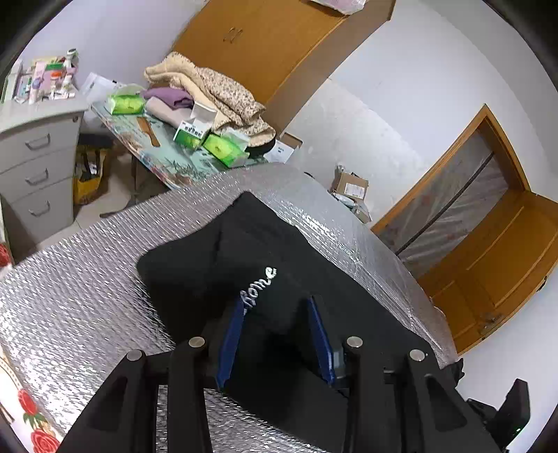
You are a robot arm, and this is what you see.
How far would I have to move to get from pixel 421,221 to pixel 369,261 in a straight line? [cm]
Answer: 153.5
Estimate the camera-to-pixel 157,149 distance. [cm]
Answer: 46.4
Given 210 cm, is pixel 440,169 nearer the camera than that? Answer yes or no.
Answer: Yes.
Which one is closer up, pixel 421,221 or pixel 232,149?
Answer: pixel 232,149
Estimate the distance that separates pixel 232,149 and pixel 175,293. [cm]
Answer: 59.3
